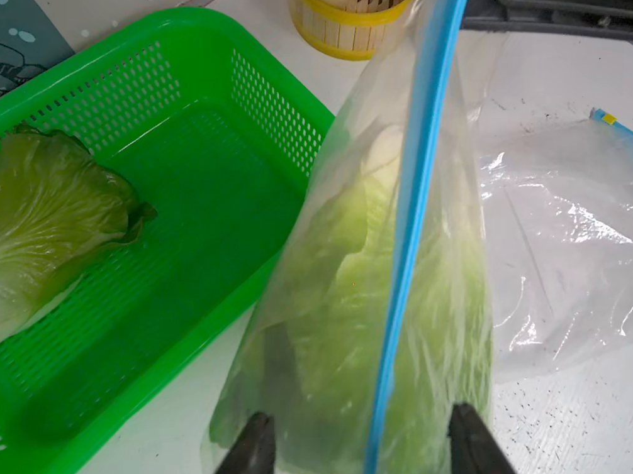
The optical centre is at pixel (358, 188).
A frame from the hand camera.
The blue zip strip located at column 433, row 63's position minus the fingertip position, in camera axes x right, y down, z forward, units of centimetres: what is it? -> (1.9, -7.9, 1.0)
